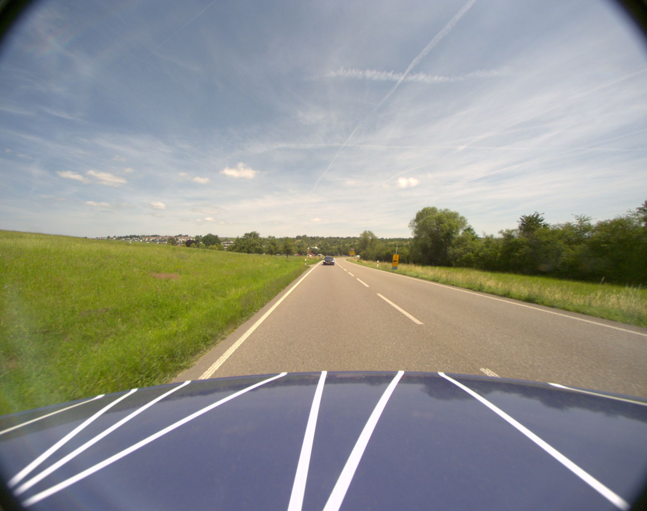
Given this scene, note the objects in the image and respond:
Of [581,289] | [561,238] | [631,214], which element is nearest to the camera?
[581,289]

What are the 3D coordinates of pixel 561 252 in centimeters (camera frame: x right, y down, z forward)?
(2878, -68, 2765)

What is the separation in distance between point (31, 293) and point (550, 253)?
42404 mm

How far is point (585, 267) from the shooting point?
81.5 feet

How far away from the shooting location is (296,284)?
12.9 m

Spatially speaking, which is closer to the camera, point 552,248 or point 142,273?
point 142,273

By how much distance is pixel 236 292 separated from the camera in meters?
10.5

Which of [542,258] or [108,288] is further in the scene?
[542,258]

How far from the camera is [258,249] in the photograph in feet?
194

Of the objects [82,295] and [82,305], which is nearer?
[82,305]

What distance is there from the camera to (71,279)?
718 centimetres

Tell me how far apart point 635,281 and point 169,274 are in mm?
40102

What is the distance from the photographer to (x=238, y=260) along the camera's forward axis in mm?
23017

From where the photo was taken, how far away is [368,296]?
29.3 ft

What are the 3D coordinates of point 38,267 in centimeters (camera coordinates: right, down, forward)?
(-1140, 36, 904)

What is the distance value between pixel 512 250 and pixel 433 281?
32.2 meters

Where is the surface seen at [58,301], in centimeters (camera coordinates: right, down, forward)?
(-688, 111, 588)

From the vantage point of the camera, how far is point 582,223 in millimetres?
27177

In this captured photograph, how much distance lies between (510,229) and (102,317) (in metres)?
46.2

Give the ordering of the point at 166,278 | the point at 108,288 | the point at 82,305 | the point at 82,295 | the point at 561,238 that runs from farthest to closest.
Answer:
the point at 561,238
the point at 166,278
the point at 108,288
the point at 82,295
the point at 82,305

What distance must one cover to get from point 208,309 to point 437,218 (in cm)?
5378

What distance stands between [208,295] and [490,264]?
44.6 meters

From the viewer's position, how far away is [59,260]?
11004 mm
